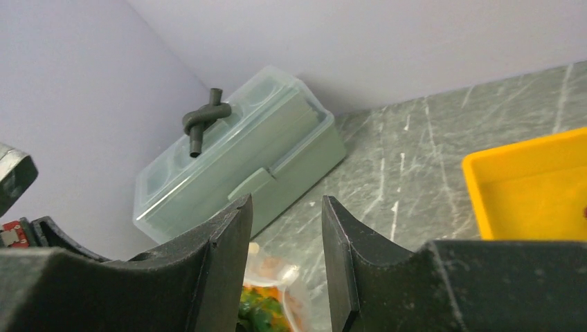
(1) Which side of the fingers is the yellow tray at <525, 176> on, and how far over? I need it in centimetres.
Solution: right: 33.3
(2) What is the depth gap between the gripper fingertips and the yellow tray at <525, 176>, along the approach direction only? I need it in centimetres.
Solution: 18.5
